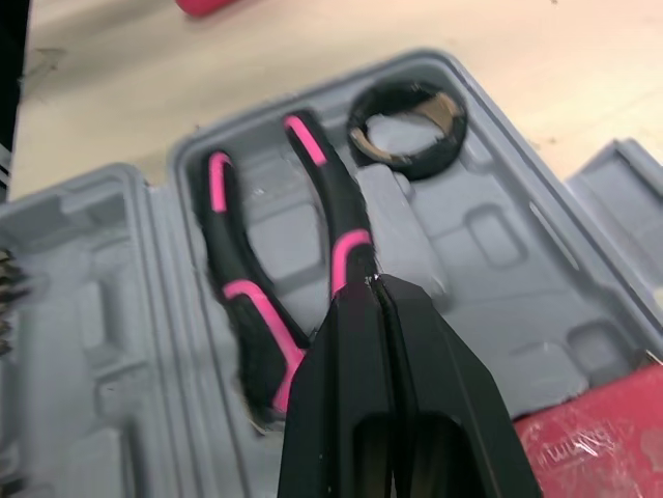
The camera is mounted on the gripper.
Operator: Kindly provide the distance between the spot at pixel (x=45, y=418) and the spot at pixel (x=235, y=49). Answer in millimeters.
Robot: 192 millimeters.
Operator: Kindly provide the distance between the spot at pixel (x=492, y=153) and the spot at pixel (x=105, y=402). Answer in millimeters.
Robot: 151 millimeters.
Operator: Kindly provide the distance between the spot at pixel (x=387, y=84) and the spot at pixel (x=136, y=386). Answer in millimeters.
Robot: 141 millimeters.
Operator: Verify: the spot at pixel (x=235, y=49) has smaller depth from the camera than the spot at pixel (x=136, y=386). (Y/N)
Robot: N.
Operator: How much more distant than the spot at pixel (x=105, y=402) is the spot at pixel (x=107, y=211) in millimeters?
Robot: 33 millimeters.
